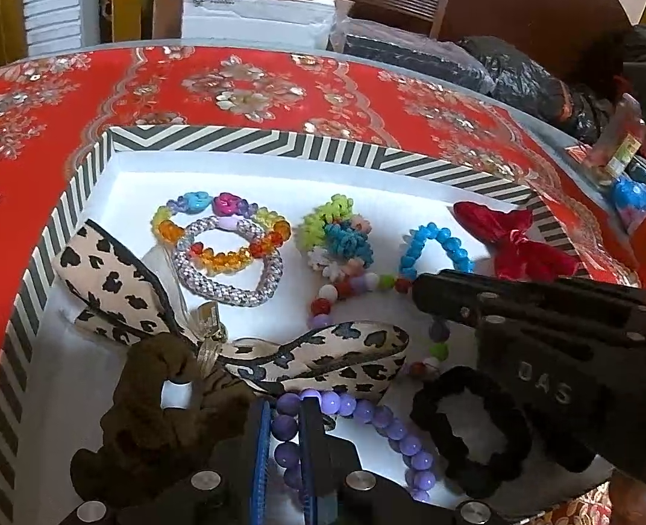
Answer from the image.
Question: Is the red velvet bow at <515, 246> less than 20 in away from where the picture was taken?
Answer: Yep

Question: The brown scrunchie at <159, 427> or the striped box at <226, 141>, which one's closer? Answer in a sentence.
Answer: Comparing the striped box at <226, 141> and the brown scrunchie at <159, 427>, the smaller distance from the camera belongs to the brown scrunchie.

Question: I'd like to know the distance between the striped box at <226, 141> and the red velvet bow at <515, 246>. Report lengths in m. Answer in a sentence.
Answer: The direct distance between the striped box at <226, 141> and the red velvet bow at <515, 246> works out to 0.207 m.

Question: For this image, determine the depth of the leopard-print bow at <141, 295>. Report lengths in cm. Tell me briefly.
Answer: The depth of the leopard-print bow at <141, 295> is 12.2 cm.

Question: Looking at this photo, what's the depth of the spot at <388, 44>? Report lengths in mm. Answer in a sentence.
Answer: The distance from the camera to the spot at <388, 44> is 571 mm.

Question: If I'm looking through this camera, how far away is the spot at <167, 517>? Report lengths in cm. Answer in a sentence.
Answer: The spot at <167, 517> appears at a camera distance of 5.7 cm.

